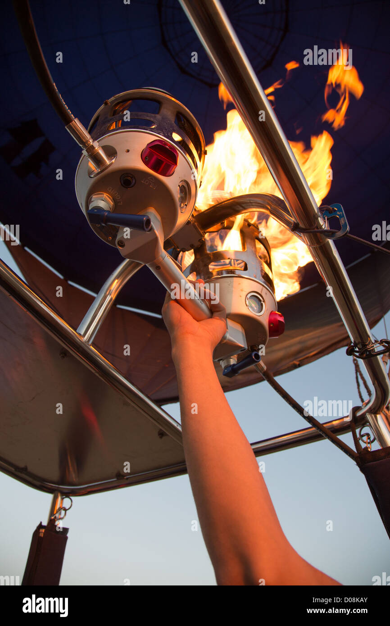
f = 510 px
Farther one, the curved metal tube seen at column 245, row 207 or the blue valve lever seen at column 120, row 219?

the curved metal tube

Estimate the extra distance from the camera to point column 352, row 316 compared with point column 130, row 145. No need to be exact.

0.5m

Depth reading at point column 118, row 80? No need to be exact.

1.6m

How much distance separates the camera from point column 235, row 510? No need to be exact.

0.8m

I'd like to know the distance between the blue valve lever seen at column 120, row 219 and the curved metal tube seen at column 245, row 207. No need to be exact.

0.7m

